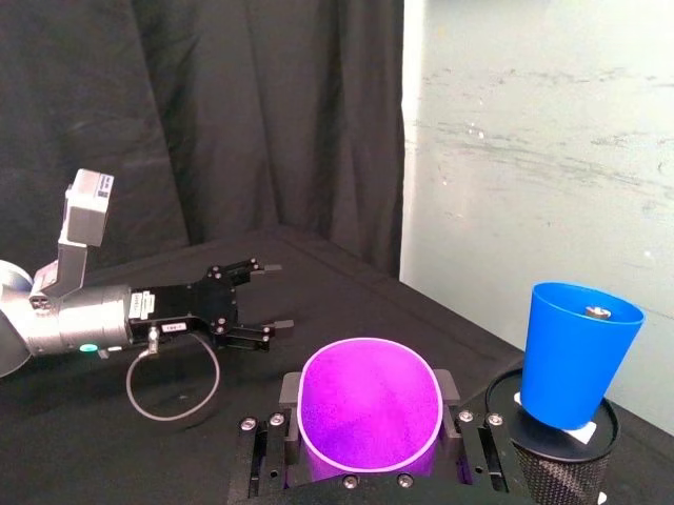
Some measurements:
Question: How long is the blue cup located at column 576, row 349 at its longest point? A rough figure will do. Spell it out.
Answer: Ten centimetres.

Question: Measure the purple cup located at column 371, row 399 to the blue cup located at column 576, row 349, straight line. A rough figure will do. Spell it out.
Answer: Fifteen centimetres.

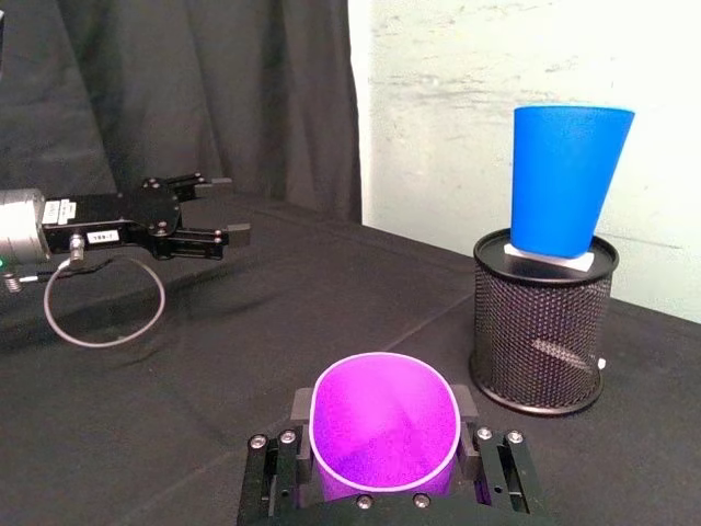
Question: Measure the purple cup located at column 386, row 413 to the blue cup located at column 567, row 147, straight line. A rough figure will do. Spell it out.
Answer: Seventeen centimetres.

